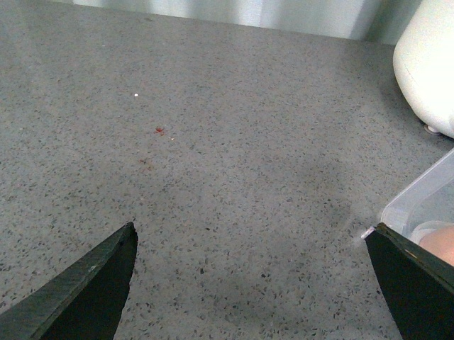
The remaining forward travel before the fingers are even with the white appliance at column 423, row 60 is 23.3 cm.
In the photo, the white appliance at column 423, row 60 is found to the right of the gripper.
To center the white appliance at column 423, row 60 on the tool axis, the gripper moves 19.5 cm right and 2.6 cm up.
